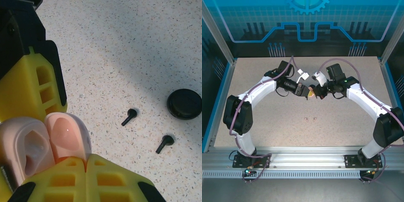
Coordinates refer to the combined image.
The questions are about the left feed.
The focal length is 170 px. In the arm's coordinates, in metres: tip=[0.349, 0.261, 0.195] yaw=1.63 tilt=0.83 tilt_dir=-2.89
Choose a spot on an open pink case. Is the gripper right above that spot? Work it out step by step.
Open pink case: at (28, 147)
Going straight down, the gripper lands at: (109, 163)
Offset right in the image ≈ -0.025 m
Offset up in the image ≈ 0.008 m
Image right, in the arm's axes = (cos(yaw), sin(yaw)) = (cos(1.63), sin(1.63)) = (-0.059, 0.998)
Image up, in the arm's axes = (-sin(yaw), cos(yaw)) = (-0.998, -0.059)
Move = offset right * image right + offset up * image up = -0.025 * (-0.059, 0.998) + 0.008 * (-0.998, -0.059) = (-0.007, -0.025) m
Goal = tip + move = (0.349, 0.261) + (-0.007, -0.025) = (0.342, 0.236) m
Distance to move = sqrt((-0.007)^2 + (-0.025)^2) = 0.026 m
Lined up (within 0.02 m)? 0.026 >= 0.02, so no
